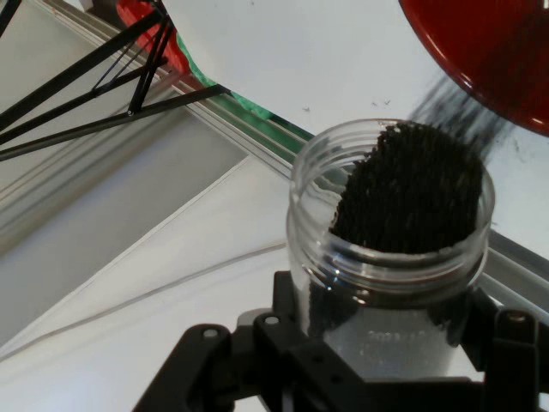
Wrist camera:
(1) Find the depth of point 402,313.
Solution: 5.7 in
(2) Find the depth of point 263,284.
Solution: 28.9 in
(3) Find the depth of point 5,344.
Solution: 32.4 in
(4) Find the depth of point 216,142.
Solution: 39.4 in
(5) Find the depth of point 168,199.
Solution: 36.9 in
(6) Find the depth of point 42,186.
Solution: 42.4 in
